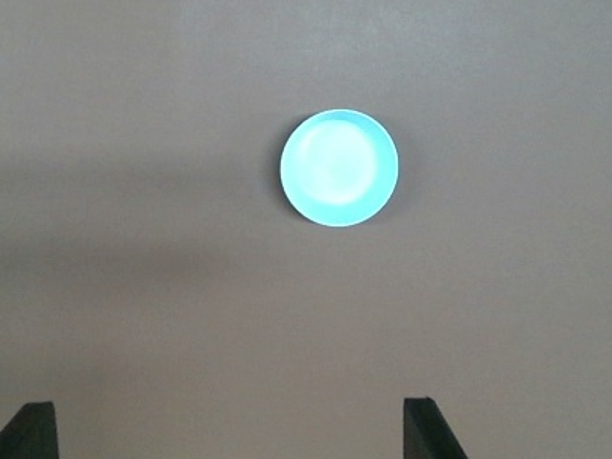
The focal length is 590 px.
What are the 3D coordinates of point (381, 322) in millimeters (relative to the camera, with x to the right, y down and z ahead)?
(87, 107, 695)

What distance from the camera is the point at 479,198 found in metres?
0.663

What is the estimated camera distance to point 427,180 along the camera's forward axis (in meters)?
0.655

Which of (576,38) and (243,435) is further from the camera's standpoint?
(243,435)

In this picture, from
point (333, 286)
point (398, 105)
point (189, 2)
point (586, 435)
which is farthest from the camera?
point (586, 435)

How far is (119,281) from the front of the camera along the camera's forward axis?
0.663m

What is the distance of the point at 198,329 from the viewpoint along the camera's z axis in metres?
0.682

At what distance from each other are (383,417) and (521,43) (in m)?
0.455

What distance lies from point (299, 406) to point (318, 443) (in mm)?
54

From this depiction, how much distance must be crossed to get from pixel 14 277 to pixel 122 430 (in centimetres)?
22.6

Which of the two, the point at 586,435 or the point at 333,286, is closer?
the point at 333,286

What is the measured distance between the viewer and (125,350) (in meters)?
0.684

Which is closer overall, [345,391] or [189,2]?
[189,2]

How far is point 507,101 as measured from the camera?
0.638 m

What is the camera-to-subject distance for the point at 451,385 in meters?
0.720

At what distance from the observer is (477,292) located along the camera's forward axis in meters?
0.692

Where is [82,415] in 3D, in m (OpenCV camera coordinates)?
(-0.269, 0.224, 0.703)

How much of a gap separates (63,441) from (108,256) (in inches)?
9.67

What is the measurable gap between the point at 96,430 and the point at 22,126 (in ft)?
1.218

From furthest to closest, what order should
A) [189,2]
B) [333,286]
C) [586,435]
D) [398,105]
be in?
1. [586,435]
2. [333,286]
3. [398,105]
4. [189,2]

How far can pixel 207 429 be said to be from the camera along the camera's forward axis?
71.6cm

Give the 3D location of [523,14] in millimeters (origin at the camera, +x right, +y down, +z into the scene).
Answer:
(227, -225, 615)

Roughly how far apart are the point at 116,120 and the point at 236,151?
5.24 inches
